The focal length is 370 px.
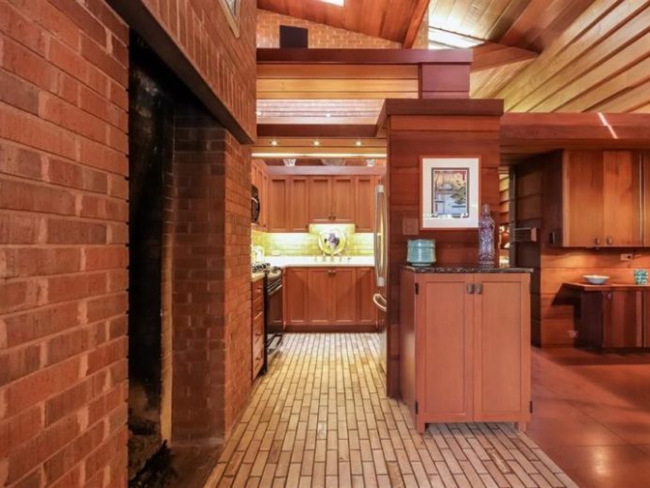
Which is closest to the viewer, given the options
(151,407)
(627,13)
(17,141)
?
(17,141)

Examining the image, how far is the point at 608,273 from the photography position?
434 cm

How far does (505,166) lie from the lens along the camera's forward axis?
5.11 metres

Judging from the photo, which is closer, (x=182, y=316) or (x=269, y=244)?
(x=182, y=316)

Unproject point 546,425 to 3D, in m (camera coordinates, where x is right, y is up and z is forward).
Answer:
(1.53, -1.25, 2.49)

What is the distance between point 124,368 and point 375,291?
4.47 metres

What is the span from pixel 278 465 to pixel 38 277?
175 cm

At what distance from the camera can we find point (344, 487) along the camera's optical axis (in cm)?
189

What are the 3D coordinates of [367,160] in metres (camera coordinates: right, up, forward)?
(0.74, 1.44, 6.33)

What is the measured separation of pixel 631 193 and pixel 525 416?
332 cm

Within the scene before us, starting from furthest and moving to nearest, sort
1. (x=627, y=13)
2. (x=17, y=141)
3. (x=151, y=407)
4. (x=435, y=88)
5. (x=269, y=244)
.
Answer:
(x=269, y=244), (x=627, y=13), (x=435, y=88), (x=151, y=407), (x=17, y=141)

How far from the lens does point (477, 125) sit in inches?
117

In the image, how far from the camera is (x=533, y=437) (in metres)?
2.33

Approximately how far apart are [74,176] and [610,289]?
4987 mm

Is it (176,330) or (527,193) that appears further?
(527,193)

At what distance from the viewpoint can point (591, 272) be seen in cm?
436

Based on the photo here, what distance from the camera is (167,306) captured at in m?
2.29

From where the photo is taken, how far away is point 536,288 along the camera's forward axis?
4.49m

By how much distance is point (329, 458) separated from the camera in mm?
2150

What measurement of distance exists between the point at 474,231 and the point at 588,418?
1.55 meters

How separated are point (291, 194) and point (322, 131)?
2244mm

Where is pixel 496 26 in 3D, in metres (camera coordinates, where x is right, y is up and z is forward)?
(2.30, 2.91, 4.84)

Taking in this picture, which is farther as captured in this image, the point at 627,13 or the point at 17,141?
the point at 627,13
